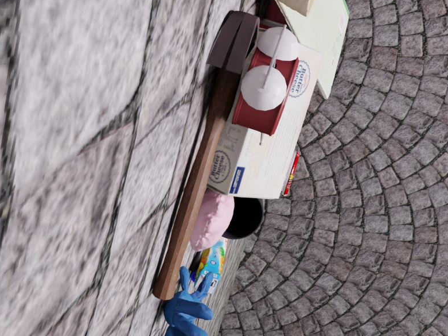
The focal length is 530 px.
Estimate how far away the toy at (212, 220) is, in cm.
68.2
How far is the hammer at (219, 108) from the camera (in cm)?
56.9
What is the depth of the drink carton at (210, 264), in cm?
89.8
